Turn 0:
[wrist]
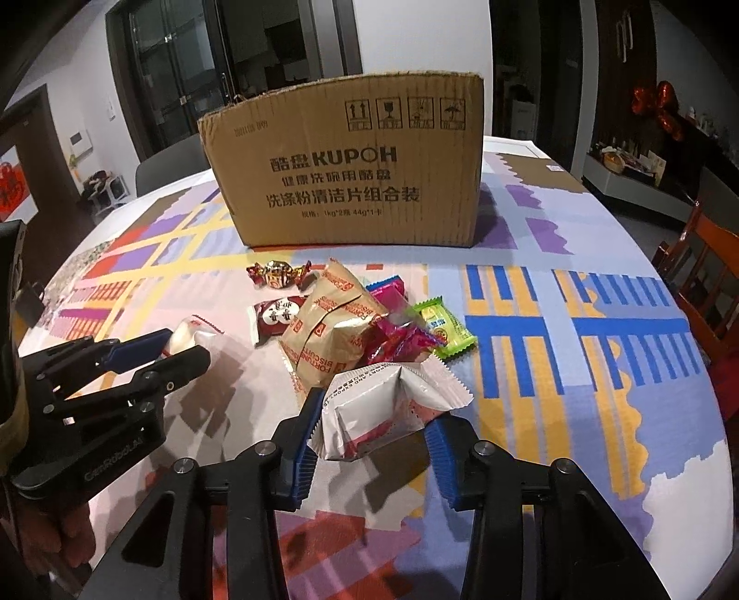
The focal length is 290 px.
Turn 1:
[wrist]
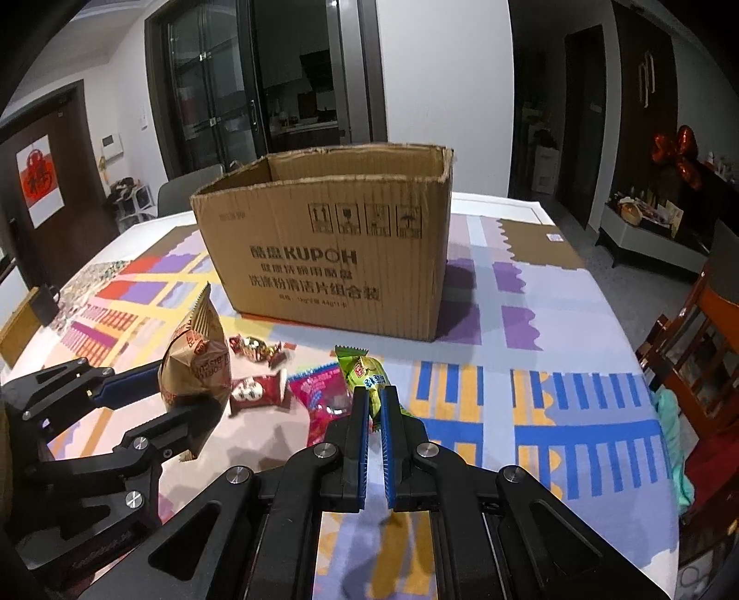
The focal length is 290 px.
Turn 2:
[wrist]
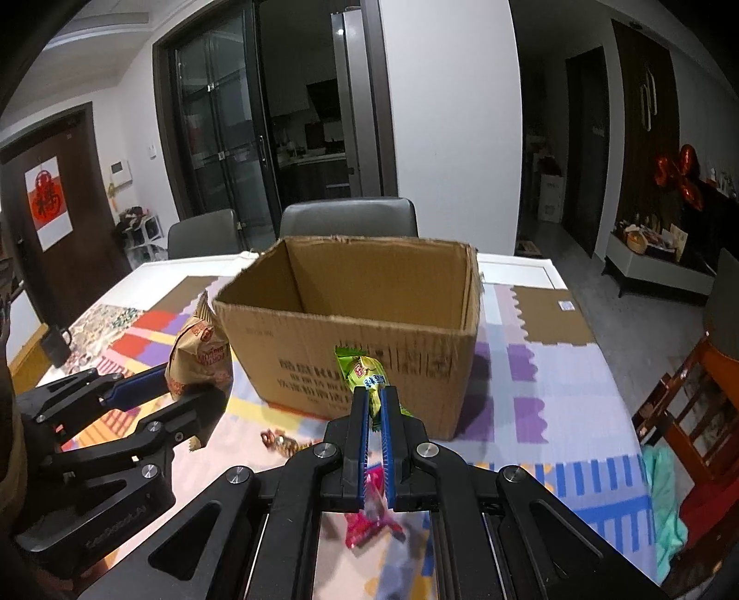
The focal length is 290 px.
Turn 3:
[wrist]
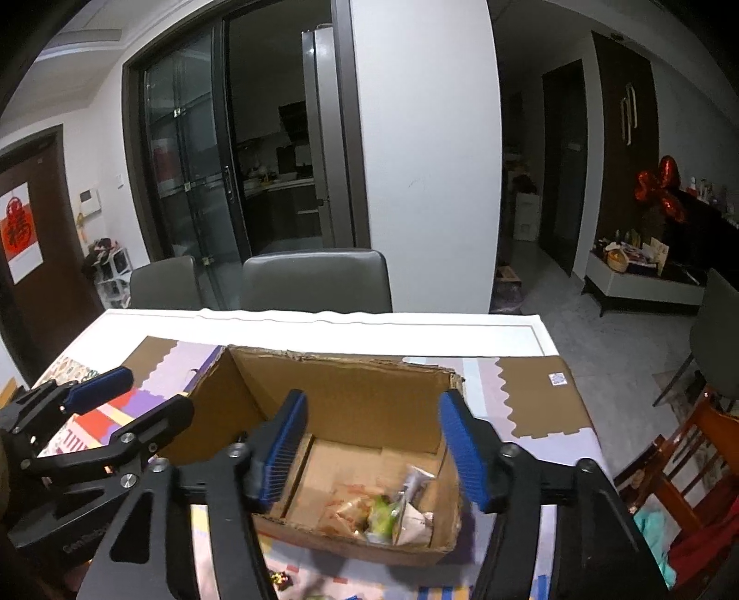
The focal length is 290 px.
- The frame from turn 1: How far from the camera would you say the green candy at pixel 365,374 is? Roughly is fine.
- Close to 5 in.
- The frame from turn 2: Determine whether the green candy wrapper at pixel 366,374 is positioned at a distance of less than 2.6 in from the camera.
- No
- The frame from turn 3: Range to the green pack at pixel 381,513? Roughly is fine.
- That's 9 in.
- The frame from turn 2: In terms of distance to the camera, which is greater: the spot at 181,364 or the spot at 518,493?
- the spot at 181,364
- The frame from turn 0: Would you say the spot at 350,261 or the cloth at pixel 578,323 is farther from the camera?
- The spot at 350,261 is further away.
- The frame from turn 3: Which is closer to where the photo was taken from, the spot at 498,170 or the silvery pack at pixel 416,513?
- The silvery pack at pixel 416,513 is closer to the camera.
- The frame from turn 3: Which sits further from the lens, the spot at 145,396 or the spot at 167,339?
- Probably the spot at 167,339.
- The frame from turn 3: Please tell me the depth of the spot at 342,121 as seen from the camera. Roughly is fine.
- It's roughly 39 in from the lens.
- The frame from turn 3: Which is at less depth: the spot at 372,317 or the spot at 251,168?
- Closer: the spot at 372,317
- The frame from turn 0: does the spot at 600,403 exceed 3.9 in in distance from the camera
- Yes
